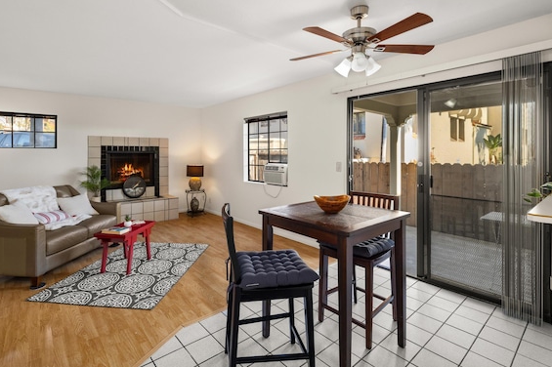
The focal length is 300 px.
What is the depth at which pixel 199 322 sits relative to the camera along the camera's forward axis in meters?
2.32

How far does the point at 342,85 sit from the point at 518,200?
2161 millimetres

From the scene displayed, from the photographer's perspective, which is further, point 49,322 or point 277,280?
point 49,322

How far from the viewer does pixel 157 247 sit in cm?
408

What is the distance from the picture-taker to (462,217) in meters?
2.92

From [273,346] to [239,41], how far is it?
8.65 feet

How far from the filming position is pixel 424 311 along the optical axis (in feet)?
8.35

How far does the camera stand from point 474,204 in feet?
9.36

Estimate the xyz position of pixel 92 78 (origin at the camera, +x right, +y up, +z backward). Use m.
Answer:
(-2.60, 1.49, -4.10)

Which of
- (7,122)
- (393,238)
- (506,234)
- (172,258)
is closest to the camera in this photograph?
(393,238)

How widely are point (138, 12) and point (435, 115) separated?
2871mm

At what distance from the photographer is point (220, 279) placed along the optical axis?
10.3ft

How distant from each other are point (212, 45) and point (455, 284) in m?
3.36

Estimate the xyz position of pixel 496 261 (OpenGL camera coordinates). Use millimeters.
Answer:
(1952, -685, -2693)

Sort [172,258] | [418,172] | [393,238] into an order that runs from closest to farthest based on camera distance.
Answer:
[393,238] < [418,172] < [172,258]

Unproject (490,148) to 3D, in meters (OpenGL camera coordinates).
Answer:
(1.92, 0.31, -2.69)

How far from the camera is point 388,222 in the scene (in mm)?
1886

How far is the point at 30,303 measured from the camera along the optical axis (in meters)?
2.58

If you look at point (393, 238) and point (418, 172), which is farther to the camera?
point (418, 172)

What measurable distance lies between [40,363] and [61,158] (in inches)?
165

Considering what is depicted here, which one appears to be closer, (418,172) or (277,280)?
(277,280)

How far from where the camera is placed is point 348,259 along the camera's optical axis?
63.7 inches

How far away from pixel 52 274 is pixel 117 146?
302 cm
